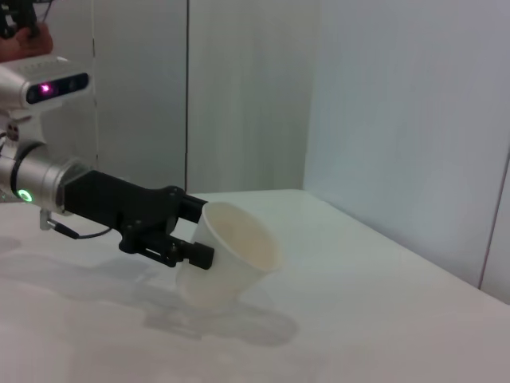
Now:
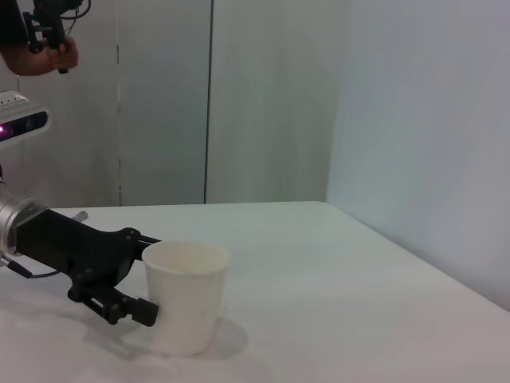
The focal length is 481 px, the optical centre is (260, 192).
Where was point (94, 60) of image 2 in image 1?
[69, 53]
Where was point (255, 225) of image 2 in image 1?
hidden
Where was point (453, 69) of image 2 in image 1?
[420, 57]
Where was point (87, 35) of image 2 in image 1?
[61, 28]
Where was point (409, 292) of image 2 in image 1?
[382, 273]
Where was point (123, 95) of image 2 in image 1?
[100, 88]
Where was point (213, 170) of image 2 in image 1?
[192, 162]
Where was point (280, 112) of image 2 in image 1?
[257, 103]
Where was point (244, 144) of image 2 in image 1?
[223, 135]
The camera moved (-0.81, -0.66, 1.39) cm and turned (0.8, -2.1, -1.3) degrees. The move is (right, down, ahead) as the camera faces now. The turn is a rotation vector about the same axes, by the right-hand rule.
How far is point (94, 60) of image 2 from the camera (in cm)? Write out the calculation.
Same point in image 1: (69, 53)
Lens distortion: small
Without the rotation = (69, 53) rotated by (-0.8, 2.1, 1.3) degrees = (93, 58)
Parallax in y = 58 - 60 = -2 px, too small to triangulate
Depth ≈ 175.5 cm
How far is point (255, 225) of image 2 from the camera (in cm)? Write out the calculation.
Same point in image 1: hidden, so can't triangulate
Depth ≈ 76.8 cm
